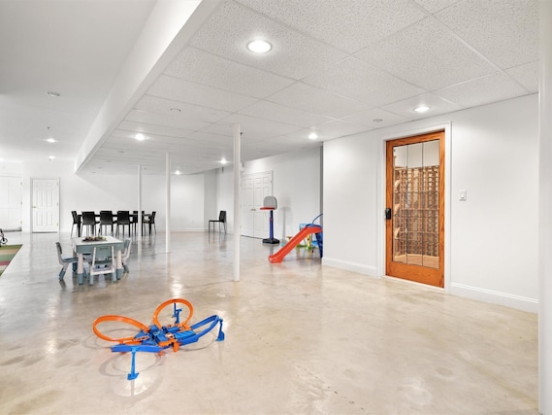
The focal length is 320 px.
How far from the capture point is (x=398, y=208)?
510 cm

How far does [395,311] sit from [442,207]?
5.88ft

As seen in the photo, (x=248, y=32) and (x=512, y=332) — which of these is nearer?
(x=248, y=32)

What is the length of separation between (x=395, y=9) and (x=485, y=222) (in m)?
3.04

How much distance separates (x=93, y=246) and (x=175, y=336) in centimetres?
297

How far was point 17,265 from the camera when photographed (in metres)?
6.04

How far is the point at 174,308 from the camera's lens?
132 inches

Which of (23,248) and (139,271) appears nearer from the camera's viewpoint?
(139,271)

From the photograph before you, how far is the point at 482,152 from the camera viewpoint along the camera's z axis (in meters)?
3.98

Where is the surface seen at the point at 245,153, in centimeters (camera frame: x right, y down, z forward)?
(-75, -135, 789)

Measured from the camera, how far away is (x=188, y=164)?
10233 mm

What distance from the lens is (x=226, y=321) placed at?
10.6ft

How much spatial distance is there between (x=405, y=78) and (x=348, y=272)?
11.3 feet

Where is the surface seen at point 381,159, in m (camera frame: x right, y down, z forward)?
(1.75, -0.78, 5.21)

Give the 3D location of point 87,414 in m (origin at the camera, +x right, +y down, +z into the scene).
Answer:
(-1.06, 1.16, 1.78)

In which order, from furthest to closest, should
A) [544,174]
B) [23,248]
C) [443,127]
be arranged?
[23,248], [443,127], [544,174]

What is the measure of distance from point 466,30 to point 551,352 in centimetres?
220

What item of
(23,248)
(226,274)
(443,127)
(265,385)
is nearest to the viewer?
(265,385)

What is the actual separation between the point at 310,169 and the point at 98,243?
563 cm

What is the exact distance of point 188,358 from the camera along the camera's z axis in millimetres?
2452

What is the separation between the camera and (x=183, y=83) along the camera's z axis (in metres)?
3.34

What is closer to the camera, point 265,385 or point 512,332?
point 265,385

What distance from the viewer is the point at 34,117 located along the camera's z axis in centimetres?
650
